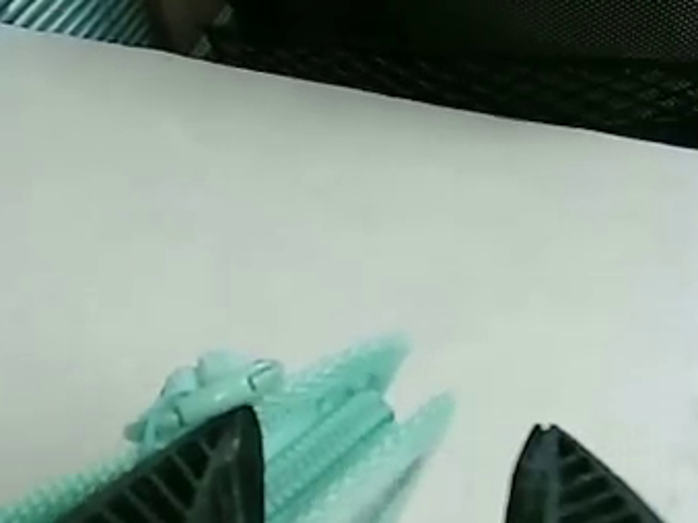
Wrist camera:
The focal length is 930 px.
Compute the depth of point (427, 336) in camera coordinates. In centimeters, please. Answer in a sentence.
The camera is separated from point (427, 336) by 31.0 centimeters.
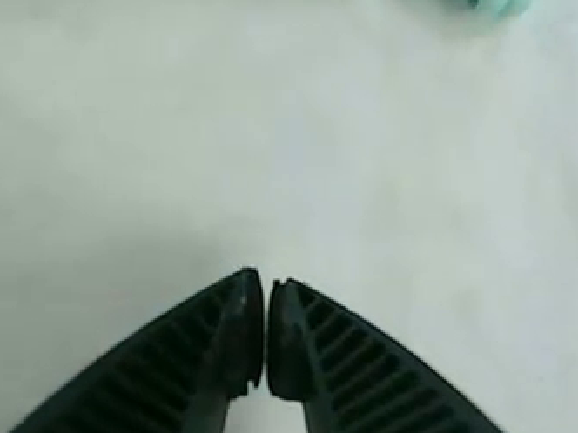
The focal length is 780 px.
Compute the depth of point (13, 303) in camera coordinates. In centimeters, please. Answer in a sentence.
The camera is separated from point (13, 303) by 16.0 centimeters.
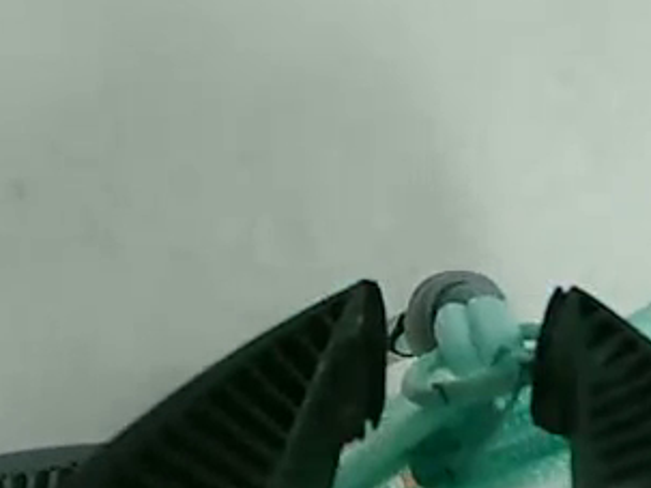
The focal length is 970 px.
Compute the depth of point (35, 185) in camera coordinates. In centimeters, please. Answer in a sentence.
The camera is separated from point (35, 185) by 35.8 centimeters.
